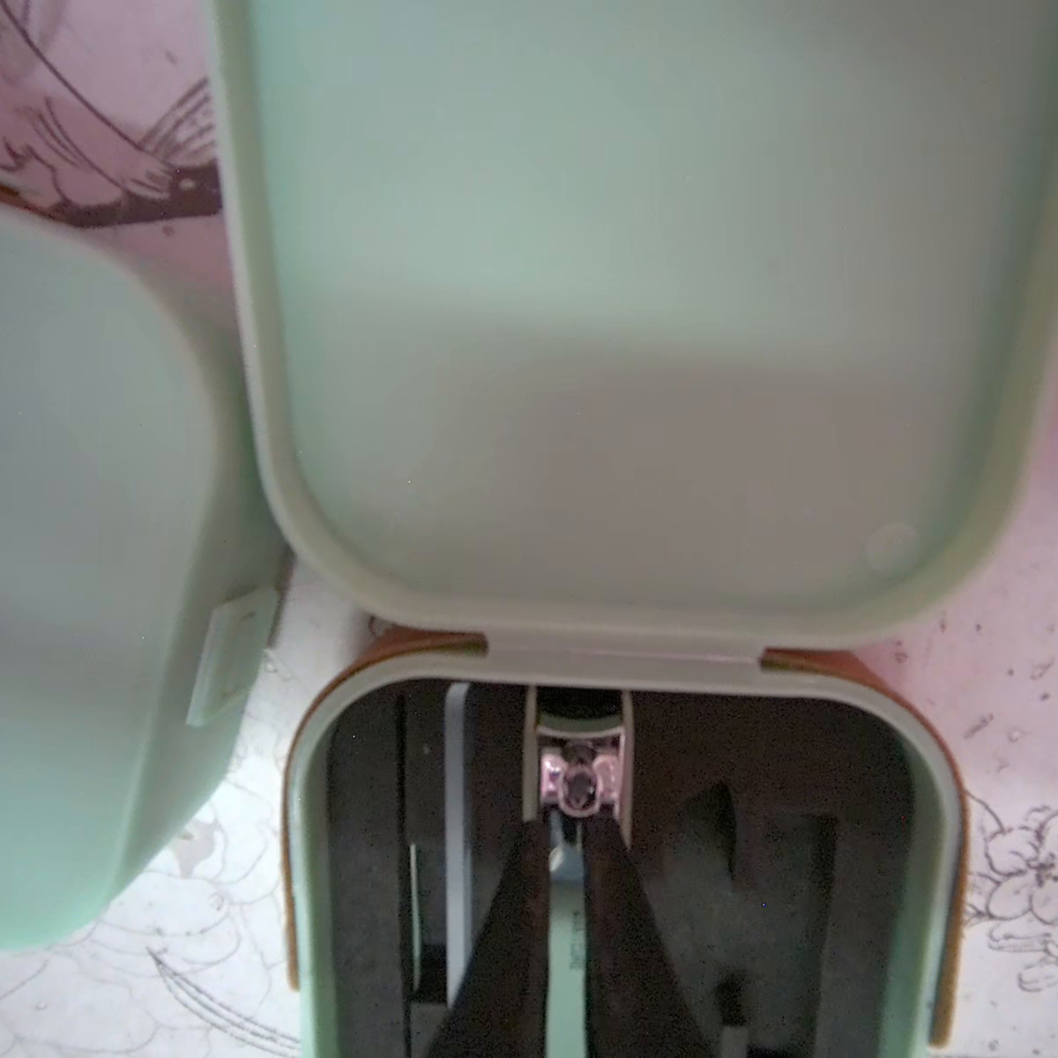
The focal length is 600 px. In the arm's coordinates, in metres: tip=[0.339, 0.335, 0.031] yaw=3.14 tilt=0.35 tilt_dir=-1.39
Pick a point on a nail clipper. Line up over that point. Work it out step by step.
Nail clipper: pixel (578, 774)
Where the gripper would land: (570, 841)
Offset right in the image ≈ 0.002 m
Offset up in the image ≈ 0.012 m
Image right, in the arm's axes = (cos(yaw), sin(yaw)) = (cos(3.14), sin(3.14)) = (-1.000, 0.002)
Image up, in the arm's axes = (-sin(yaw), cos(yaw)) = (-0.002, -1.000)
Move = offset right * image right + offset up * image up = 0.002 * (-1.000, 0.002) + 0.012 * (-0.002, -1.000) = (-0.002, -0.012) m
Goal = tip + move = (0.339, 0.335) + (-0.002, -0.012) = (0.337, 0.323) m
Distance to move = sqrt((-0.002)^2 + (-0.012)^2) = 0.012 m
Lined up before the move (within 0.02 m)? 0.012 < 0.02, so yes
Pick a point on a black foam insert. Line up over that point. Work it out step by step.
Black foam insert: pixel (739, 871)
Where the gripper would land: (570, 841)
Offset right in the image ≈ 0.030 m
Offset up in the image ≈ -0.007 m
Image right, in the arm's axes = (cos(yaw), sin(yaw)) = (cos(3.14), sin(3.14)) = (-1.000, 0.002)
Image up, in the arm's axes = (-sin(yaw), cos(yaw)) = (-0.002, -1.000)
Move = offset right * image right + offset up * image up = 0.030 * (-1.000, 0.002) + (-0.007) * (-0.002, -1.000) = (-0.030, 0.007) m
Goal = tip + move = (0.339, 0.335) + (-0.030, 0.007) = (0.309, 0.342) m
Distance to move = sqrt((-0.030)^2 + 0.007^2) = 0.031 m
Lined up before the move (within 0.02 m)? 0.031 >= 0.02, so no
